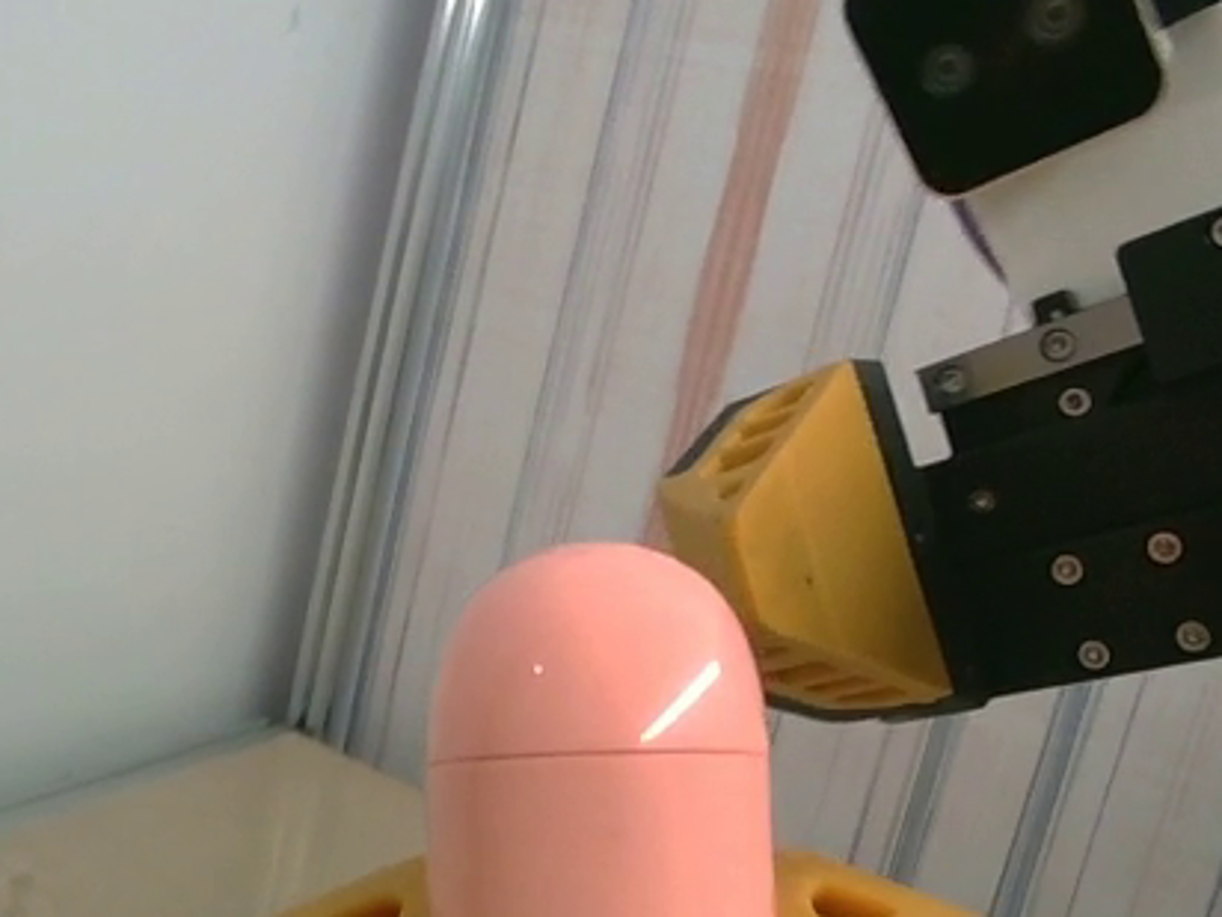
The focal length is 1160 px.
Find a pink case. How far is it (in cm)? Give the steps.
Location: (600, 879)
Opposite edges: (428, 875), (772, 875)
Size in pixels = 772 − 428 = 344 px
True size ≈ 2.0 cm
Depth = focal length × true size / size in pixels = 1160 × 2.0 / 344 = 6.7 cm
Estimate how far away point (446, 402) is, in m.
0.919
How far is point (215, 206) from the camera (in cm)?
80.4
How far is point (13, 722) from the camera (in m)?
0.785
